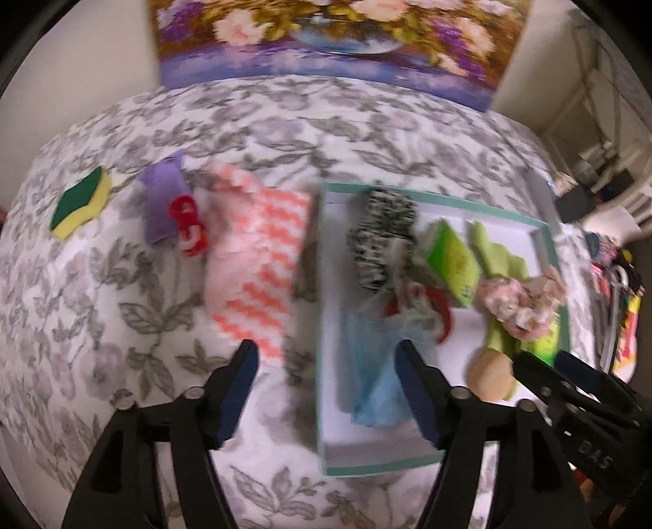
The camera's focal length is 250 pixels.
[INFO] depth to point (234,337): 7in
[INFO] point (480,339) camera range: 8in
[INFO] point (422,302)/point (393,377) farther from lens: Point (422,302)
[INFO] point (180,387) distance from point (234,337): 3in
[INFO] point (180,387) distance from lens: 7in
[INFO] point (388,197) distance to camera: 8in
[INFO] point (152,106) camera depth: 10in
